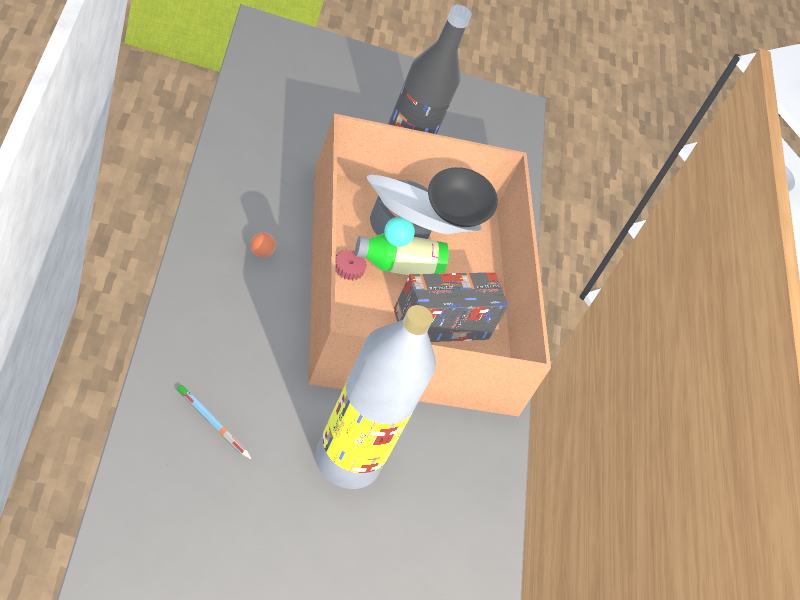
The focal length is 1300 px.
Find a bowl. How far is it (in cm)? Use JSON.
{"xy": [462, 197], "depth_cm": 191.3}
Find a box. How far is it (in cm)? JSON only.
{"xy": [455, 304], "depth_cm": 178.0}
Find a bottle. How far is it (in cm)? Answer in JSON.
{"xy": [432, 79], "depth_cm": 188.2}
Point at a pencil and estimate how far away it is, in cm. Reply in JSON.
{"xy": [212, 420], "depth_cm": 164.1}
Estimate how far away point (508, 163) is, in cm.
197.1
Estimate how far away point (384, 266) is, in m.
1.858
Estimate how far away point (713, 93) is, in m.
2.760
